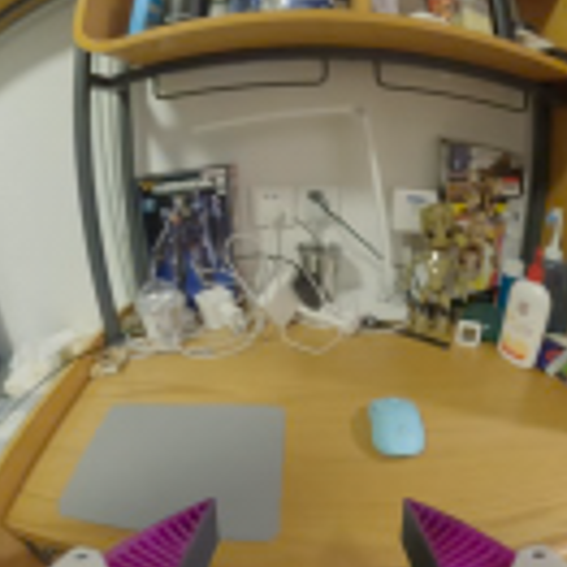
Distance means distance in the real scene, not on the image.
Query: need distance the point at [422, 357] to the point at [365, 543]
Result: Approximately 0.367 m.
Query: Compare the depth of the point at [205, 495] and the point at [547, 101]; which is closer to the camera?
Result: The point at [205, 495].
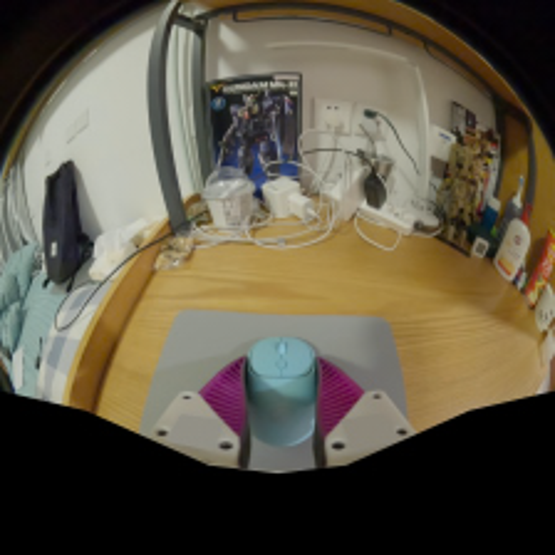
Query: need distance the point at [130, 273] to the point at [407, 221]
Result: Approximately 0.488 m.
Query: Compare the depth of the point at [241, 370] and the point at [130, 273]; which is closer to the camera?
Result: The point at [241, 370].
